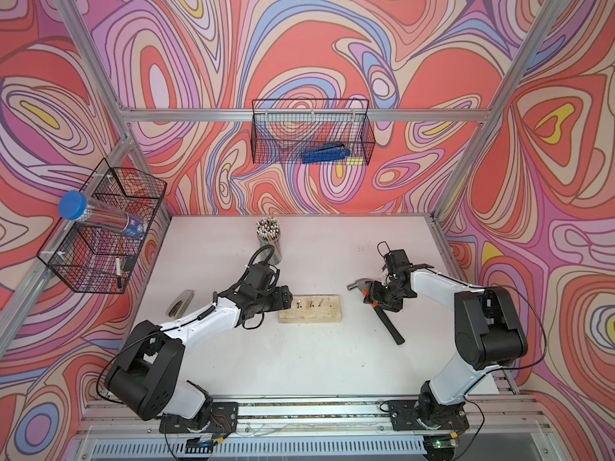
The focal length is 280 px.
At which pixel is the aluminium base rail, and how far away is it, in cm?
(265, 431), 73.5 cm
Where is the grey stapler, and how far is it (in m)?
(178, 306), 0.934 m
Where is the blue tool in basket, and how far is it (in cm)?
(317, 153), 83.4 cm
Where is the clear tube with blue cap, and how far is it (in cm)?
(76, 204), 62.6 cm
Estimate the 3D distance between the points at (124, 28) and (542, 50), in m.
1.11
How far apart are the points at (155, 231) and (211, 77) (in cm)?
64.5
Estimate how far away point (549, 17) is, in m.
0.71
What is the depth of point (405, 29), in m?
0.77
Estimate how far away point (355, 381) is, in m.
0.81
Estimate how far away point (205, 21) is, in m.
0.74
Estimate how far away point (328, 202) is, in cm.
122.2
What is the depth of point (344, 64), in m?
0.83
